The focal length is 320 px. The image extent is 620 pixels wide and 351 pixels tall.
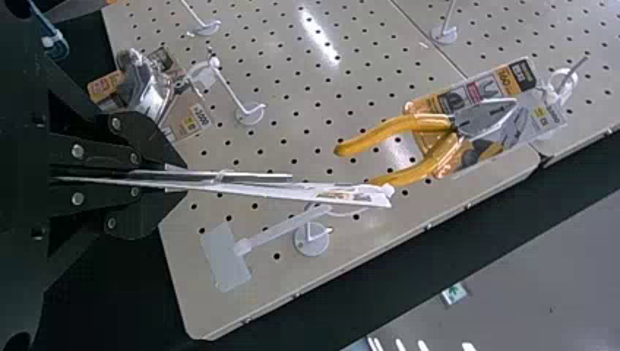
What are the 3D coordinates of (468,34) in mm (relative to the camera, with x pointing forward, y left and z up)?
(430, -210, 191)

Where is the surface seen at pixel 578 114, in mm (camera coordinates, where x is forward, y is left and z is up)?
(368, -308, 69)

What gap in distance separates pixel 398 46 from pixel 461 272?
29.3 cm

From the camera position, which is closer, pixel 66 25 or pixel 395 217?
pixel 395 217

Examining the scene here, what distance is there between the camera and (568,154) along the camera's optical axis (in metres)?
0.363

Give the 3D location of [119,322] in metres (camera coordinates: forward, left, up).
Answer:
(0.288, 0.180, -0.136)

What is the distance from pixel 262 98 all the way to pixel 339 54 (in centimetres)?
12.1

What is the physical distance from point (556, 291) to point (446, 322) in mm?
208

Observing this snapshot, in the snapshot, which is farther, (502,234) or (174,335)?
(502,234)

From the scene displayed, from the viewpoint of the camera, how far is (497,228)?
33.6cm

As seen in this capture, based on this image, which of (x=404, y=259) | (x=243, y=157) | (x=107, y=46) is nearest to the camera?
(x=404, y=259)

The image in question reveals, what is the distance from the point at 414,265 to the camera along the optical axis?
0.322 metres

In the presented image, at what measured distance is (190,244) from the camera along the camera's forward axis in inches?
12.38

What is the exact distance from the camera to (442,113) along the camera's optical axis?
10.67 inches

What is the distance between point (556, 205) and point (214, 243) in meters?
0.368

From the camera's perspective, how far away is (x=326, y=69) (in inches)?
16.14

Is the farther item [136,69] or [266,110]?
[266,110]

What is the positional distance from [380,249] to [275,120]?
18.9 centimetres

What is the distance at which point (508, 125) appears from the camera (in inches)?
10.81

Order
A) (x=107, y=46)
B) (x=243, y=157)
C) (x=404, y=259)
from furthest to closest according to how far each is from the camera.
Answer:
(x=107, y=46), (x=243, y=157), (x=404, y=259)

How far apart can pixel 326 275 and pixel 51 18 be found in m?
0.616

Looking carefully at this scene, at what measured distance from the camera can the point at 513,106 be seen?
273 mm

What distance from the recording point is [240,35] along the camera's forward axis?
44.7 centimetres
